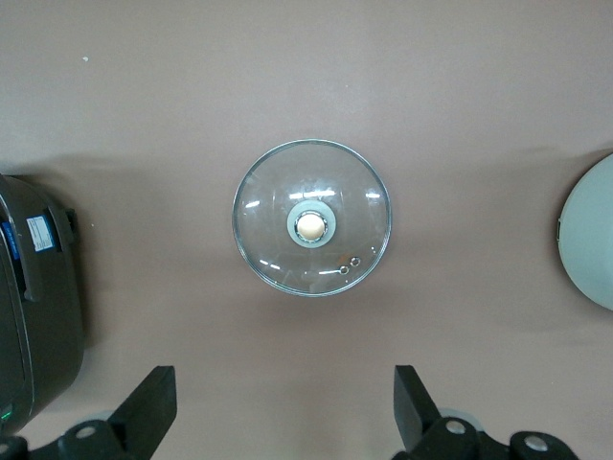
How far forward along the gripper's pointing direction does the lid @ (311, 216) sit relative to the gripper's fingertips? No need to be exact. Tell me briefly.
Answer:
Roughly 357mm.
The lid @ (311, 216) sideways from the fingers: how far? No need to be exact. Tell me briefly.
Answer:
13mm to the right, approximately.
